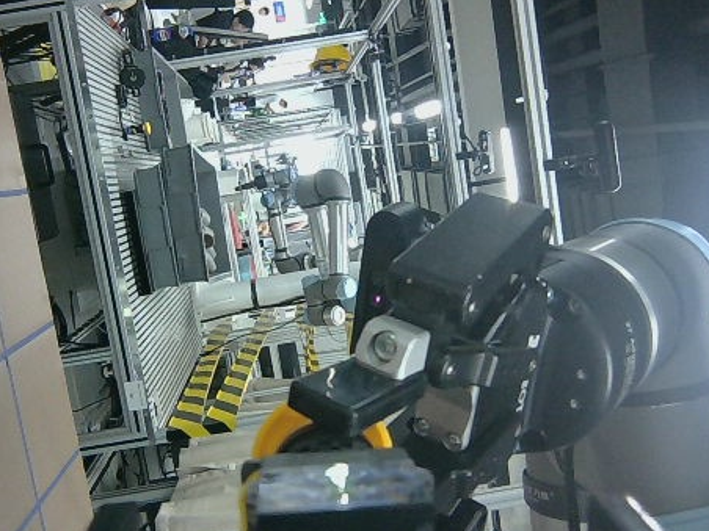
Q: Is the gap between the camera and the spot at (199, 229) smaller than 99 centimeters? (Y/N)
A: N.
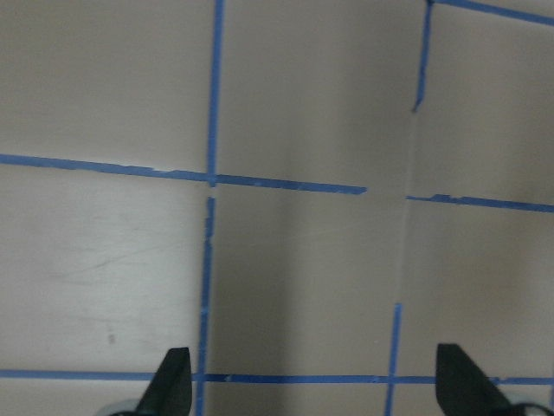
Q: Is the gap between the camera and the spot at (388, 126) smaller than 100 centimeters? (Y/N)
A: Y.
